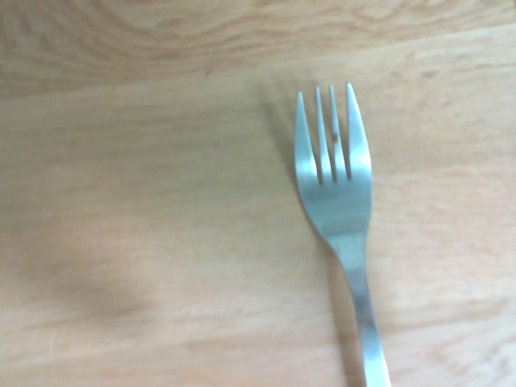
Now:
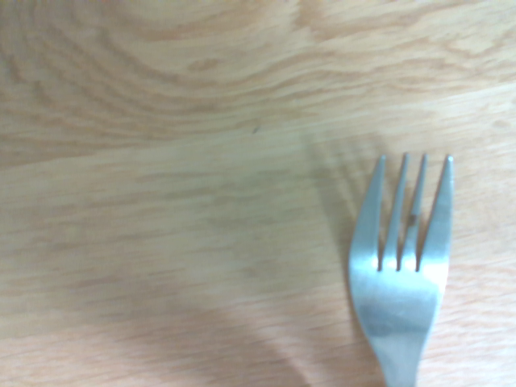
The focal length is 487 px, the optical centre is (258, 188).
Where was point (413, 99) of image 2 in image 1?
[329, 53]
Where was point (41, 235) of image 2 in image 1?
[41, 149]
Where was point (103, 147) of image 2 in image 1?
[91, 83]
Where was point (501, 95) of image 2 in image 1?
[396, 51]
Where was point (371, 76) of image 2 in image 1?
[297, 35]
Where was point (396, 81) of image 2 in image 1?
[316, 39]
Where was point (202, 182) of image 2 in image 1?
[165, 113]
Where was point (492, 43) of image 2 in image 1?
[391, 12]
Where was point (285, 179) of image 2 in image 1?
[229, 112]
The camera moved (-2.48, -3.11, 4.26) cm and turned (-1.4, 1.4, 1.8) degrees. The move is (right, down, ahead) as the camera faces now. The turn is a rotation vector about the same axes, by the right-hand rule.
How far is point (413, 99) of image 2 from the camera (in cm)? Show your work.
In image 1: (329, 53)
Lens distortion: small
Corrected for the turn = (329, 53) rotated by (1.4, -1.4, -1.8) degrees = (313, 39)
Disparity in x = 313 - 413 = -100 px
Pixels from centre = 313 - 258 = 55 px
Depth = (focal length * move right - pixels from centre * move ahead) / disparity = (487 * (-2.48) - 55 * 4.26) / (-100) = (-1207.76 - 234.3) / (-100) = -1442.06 / (-100) = 14.4 cm
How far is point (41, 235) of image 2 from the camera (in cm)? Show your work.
In image 1: (41, 149)
Lens distortion: small
Corrected for the turn = (41, 149) rotated by (1.4, -1.4, -1.8) degrees = (25, 144)
Disparity in y = 144 - 235 = -91 px
Pixels from centre = 144 - 188 = -44 px
Depth = (focal length * move down - pixels from centre * move ahead) / disparity = (487 * (-3.11) - (-44) * 4.26) / (-91) = (-1514.57 - (-187.44)) / (-91) = -1327.13 / (-91) = 14.6 cm
